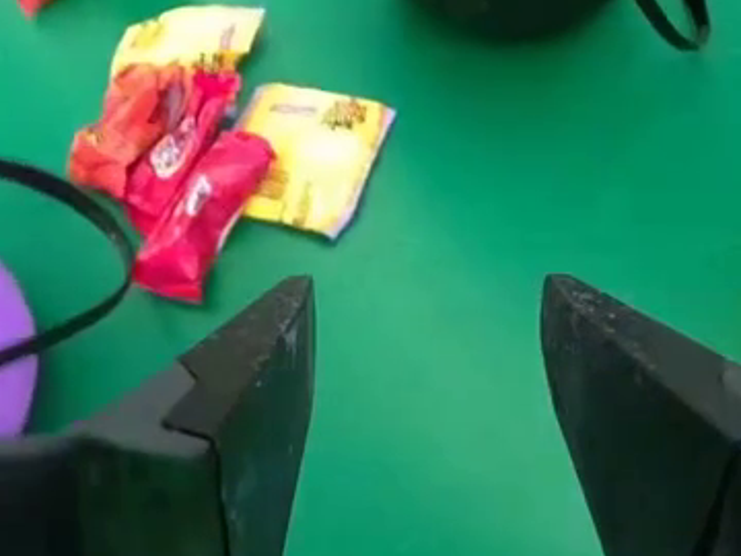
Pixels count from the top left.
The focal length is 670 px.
After a left-right flip of the image, is the red candy at column 186, row 239 to the left or right of the yellow sour-candy packet at column 322, row 128?
right
If the yellow sour-candy packet at column 322, row 128 and the red candy at column 186, row 239 swapped places, which one would move rightward in the picture, the yellow sour-candy packet at column 322, row 128 or the red candy at column 186, row 239?
the red candy
